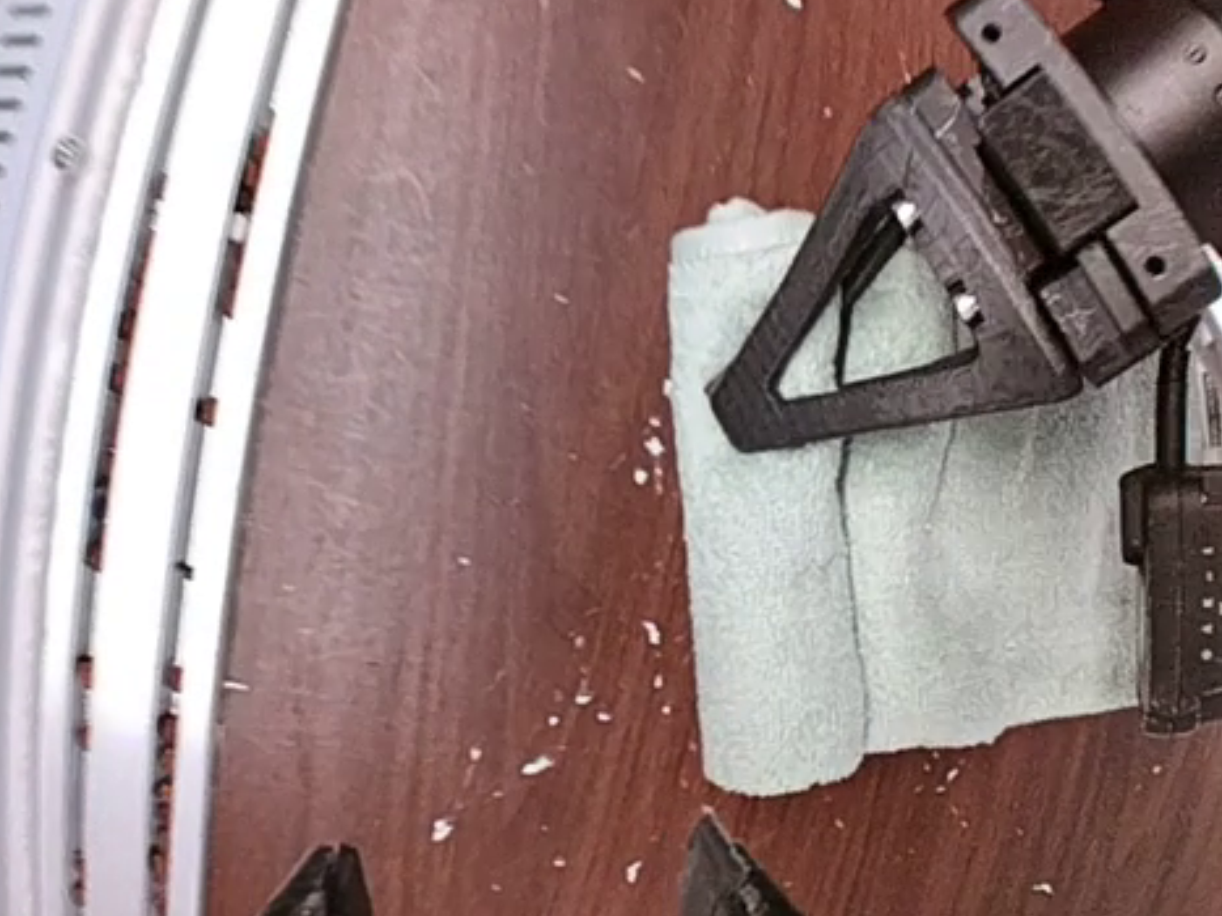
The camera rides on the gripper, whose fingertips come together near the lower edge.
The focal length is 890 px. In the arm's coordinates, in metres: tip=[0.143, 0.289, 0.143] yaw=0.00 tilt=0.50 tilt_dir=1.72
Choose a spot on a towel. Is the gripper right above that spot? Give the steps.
Towel: at (922, 587)
Where the gripper would land: (567, 667)
Gap right in the picture: about 0.086 m
Gap up in the picture: about 0.019 m
Picture right, in the arm's axes = (cos(yaw), sin(yaw)) = (cos(0.00), sin(0.00)) = (1.000, 0.000)
Picture up, in the arm's axes = (-sin(yaw), cos(yaw)) = (0.000, 1.000)
Move = gap right * picture right + gap up * picture up = 0.086 * (1.000, 0.000) + 0.019 * (0.000, 1.000) = (0.086, 0.019) m
Target = tip + move = (0.143, 0.289) + (0.086, 0.019) = (0.229, 0.308) m
Length of the move = sqrt(0.086^2 + 0.019^2) = 0.088 m
Lined up (within 0.02 m)? 0.088 >= 0.02, so no
